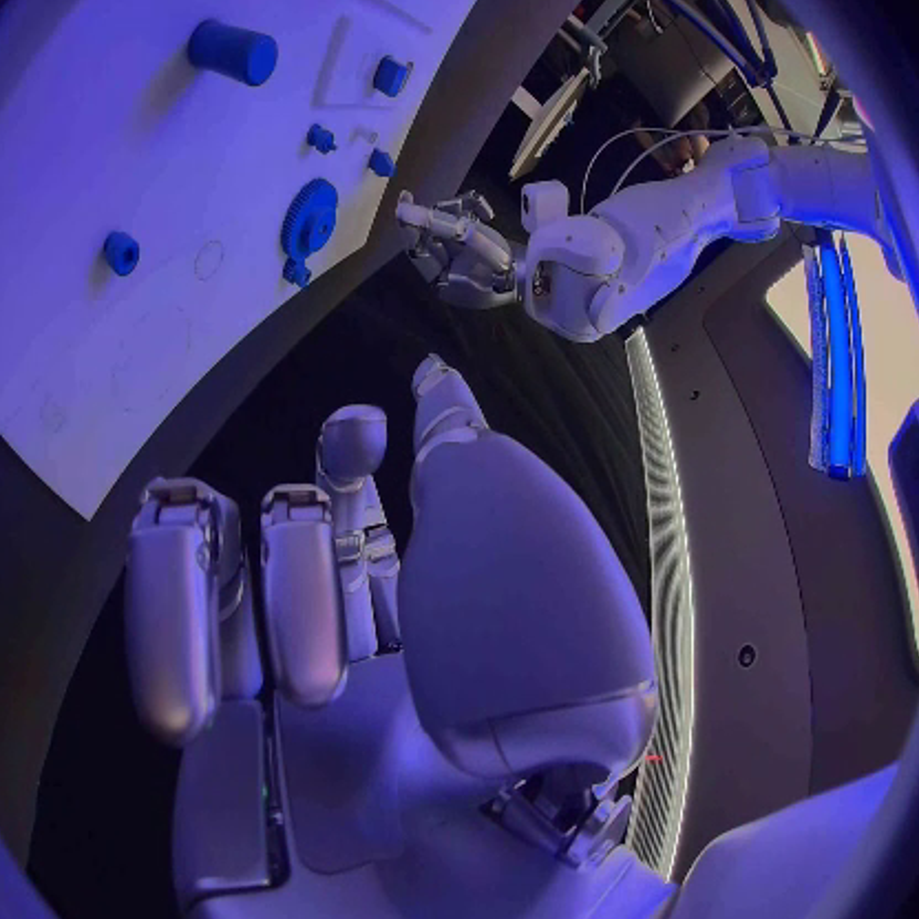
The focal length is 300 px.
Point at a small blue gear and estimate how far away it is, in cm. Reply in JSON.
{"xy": [310, 222], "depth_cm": 19.3}
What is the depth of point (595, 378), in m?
1.569
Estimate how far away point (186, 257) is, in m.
0.120
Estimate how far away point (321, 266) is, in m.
0.288
